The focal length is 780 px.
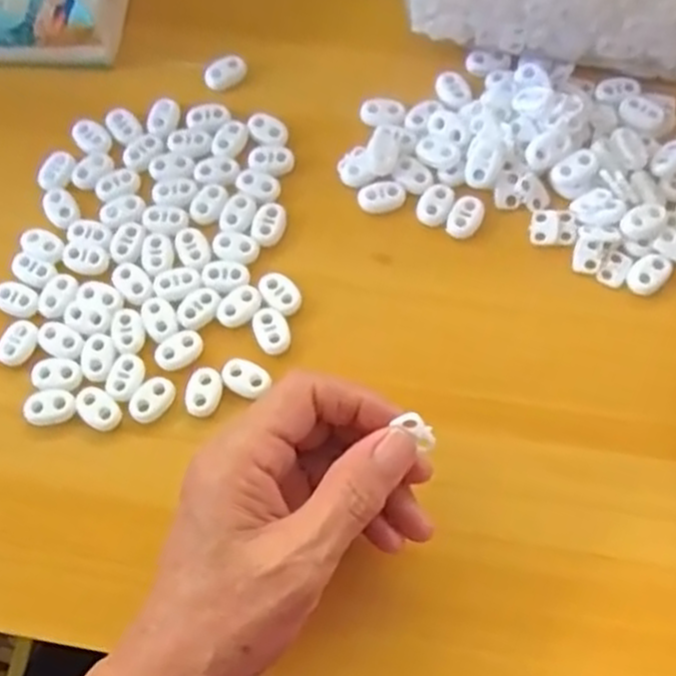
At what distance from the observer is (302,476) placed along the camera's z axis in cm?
29.6

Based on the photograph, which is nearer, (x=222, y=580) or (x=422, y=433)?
(x=222, y=580)

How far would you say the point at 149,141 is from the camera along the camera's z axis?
400mm

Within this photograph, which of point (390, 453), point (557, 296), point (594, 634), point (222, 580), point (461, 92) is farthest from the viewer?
point (461, 92)

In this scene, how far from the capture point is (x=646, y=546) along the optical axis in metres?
0.32

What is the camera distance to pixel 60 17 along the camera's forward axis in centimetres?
39.6

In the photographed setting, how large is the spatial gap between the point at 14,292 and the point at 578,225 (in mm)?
266

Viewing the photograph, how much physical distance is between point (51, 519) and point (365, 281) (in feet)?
0.59

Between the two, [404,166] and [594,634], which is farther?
[404,166]

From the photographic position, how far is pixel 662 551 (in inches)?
12.42

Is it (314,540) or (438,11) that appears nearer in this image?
(314,540)

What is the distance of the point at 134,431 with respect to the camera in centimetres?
34.1

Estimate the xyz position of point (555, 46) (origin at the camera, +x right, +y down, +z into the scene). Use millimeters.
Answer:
(106, -141, 412)

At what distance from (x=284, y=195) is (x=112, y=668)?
0.23 m

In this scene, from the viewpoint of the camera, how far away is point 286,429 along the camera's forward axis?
0.27 metres

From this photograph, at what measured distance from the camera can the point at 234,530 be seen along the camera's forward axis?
0.25 meters

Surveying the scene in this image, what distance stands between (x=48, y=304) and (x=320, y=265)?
128mm

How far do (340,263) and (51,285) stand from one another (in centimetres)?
13.6

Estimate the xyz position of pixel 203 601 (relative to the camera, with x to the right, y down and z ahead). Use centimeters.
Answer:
(-4.5, 8.8, 24.9)

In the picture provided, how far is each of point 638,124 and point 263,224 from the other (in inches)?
7.42

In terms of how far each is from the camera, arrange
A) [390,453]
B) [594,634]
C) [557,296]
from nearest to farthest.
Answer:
[390,453], [594,634], [557,296]

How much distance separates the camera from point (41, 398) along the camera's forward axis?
1.104ft

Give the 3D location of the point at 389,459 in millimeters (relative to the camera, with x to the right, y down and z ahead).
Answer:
(18, 44, 277)
